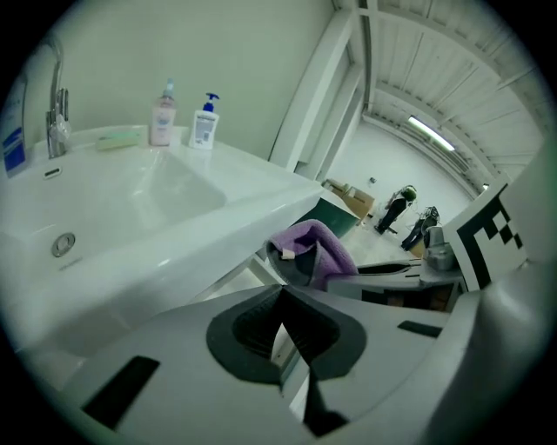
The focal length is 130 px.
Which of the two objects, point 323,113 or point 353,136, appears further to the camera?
point 353,136

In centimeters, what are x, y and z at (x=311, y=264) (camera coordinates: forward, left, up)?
(14.6, -3.6, -5.1)

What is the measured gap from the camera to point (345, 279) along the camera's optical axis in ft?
0.362

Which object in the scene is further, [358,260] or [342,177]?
[342,177]

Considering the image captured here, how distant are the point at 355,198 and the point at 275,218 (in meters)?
2.756

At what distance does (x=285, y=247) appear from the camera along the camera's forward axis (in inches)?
5.66

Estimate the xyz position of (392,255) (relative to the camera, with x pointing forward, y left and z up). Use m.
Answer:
(2.034, -2.169, -0.680)

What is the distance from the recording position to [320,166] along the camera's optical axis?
1974 mm

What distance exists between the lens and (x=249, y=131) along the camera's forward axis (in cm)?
80.6

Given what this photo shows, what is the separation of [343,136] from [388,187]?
6.973 feet

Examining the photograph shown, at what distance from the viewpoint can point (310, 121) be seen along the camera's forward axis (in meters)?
1.013

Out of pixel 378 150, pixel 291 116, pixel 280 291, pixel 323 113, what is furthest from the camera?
pixel 378 150

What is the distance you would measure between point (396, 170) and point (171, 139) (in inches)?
176.53

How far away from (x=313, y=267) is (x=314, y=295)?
0.063 meters

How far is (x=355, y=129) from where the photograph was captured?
9.082ft

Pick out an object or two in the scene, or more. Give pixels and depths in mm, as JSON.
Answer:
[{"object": "cloth", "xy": [320, 249], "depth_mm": 142}]

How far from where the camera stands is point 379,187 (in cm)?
317.6

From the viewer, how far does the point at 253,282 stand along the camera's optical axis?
337mm
